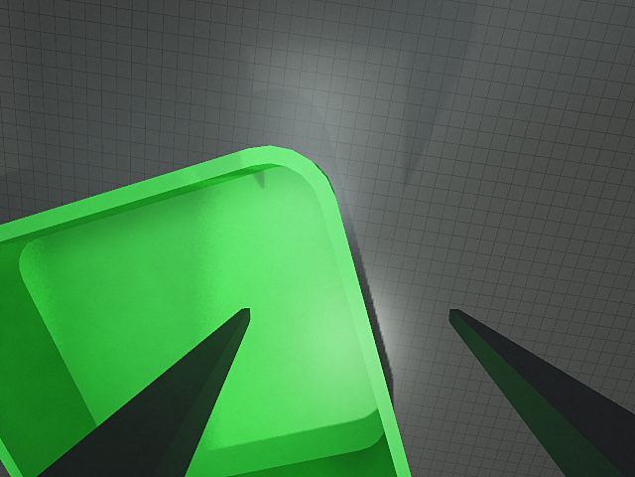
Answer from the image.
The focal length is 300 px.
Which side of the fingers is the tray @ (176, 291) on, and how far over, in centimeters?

It comes to 9.7 centimeters to the left.

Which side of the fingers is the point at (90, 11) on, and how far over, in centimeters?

It comes to 12.7 centimeters to the left.

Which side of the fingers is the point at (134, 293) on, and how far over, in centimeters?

It comes to 12.3 centimeters to the left.

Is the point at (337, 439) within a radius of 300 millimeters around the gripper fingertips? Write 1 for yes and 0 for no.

1

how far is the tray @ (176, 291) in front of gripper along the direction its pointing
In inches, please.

The tray @ (176, 291) is 2.7 inches ahead.

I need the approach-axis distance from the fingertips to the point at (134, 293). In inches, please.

About 2.7 inches along the axis.

